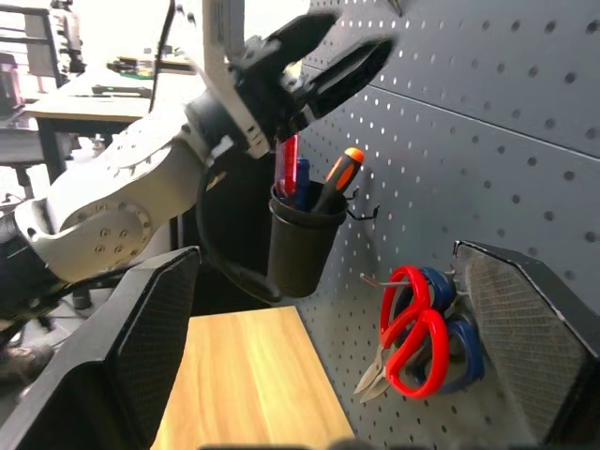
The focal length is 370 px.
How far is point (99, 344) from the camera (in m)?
0.062
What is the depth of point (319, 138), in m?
0.516
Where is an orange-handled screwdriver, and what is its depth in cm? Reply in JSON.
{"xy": [349, 163], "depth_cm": 37.2}
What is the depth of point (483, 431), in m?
0.255
